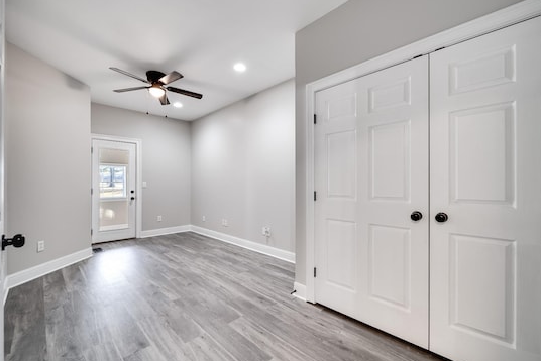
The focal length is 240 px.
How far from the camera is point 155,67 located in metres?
3.14

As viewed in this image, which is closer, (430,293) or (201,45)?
(430,293)

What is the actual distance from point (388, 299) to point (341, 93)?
1725 mm

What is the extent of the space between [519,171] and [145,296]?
3112mm

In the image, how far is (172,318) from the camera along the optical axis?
6.80 ft

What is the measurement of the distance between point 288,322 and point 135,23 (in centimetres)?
311

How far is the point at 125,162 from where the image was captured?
487 centimetres

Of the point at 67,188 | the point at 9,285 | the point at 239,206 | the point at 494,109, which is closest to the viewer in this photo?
the point at 494,109

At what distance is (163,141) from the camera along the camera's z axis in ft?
17.6

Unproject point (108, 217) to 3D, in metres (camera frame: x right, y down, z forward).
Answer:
(-3.20, 0.73, 4.68)

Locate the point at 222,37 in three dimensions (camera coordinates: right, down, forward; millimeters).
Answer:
(-521, -1537, 2570)

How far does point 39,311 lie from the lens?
2.15 meters

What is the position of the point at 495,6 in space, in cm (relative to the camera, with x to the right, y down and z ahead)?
(132, -102, 144)

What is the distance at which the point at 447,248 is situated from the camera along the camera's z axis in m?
1.59

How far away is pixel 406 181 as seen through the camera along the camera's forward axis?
5.84 ft

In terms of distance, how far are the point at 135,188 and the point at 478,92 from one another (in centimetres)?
541

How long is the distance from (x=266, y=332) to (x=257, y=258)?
185 centimetres

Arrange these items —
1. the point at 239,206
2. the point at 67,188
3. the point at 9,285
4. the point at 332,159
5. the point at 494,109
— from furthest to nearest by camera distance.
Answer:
the point at 239,206 > the point at 67,188 > the point at 9,285 > the point at 332,159 > the point at 494,109

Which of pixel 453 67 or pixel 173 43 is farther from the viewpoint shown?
pixel 173 43

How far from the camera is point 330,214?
222cm

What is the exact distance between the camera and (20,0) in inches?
78.6

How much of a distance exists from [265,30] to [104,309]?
10.2 feet

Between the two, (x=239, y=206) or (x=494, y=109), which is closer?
(x=494, y=109)
